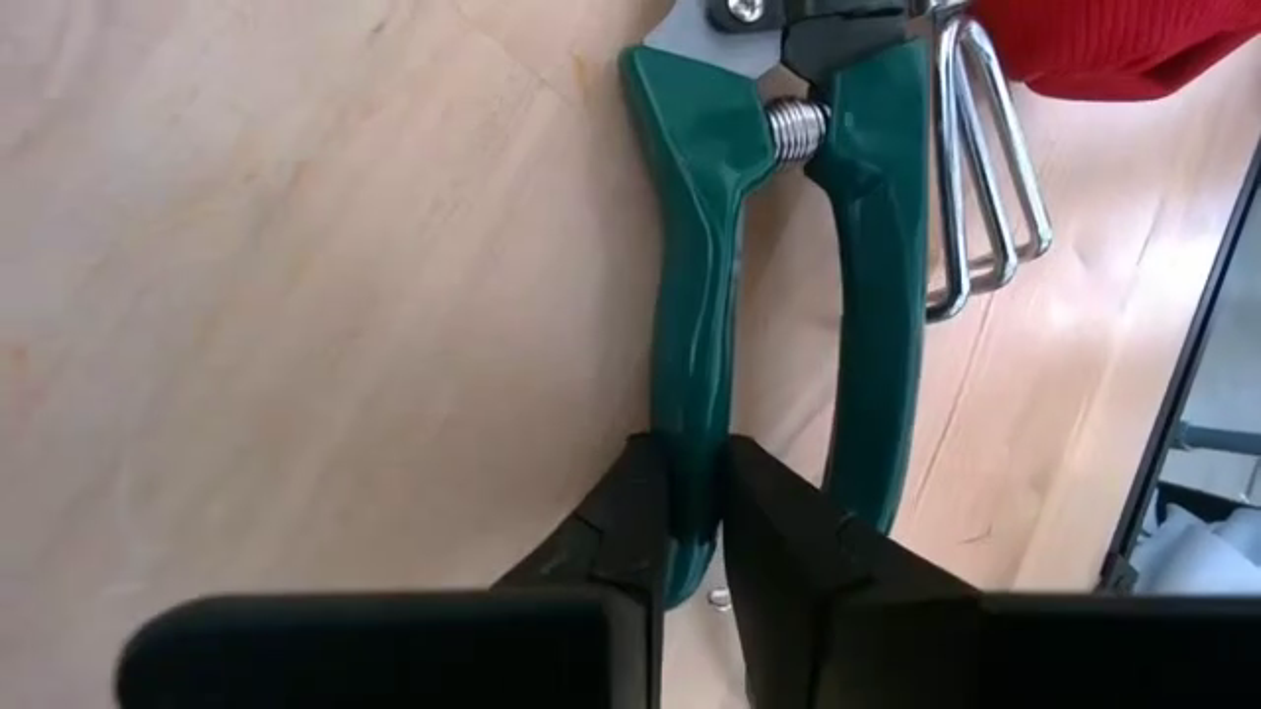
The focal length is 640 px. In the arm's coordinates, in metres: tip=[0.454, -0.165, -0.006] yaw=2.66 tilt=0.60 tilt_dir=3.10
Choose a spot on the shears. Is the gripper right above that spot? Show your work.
Shears: at (688, 426)
Where the gripper would land: (694, 471)
Offset right in the image ~ -0.012 m
Offset up in the image ~ 0.012 m
Image right, in the arm's axes = (cos(yaw), sin(yaw)) = (cos(2.66), sin(2.66)) = (-0.886, 0.463)
Image up, in the arm's axes = (-sin(yaw), cos(yaw)) = (-0.463, -0.886)
Move = offset right * image right + offset up * image up = -0.012 * (-0.886, 0.463) + 0.012 * (-0.463, -0.886) = (0.005, -0.016) m
Target = tip + move = (0.454, -0.165) + (0.005, -0.016) = (0.459, -0.181) m
Distance to move = sqrt(0.005**2 + (-0.016)**2) = 0.017 m
Lined up (within 0.02 m)? 0.017 < 0.02, so yes
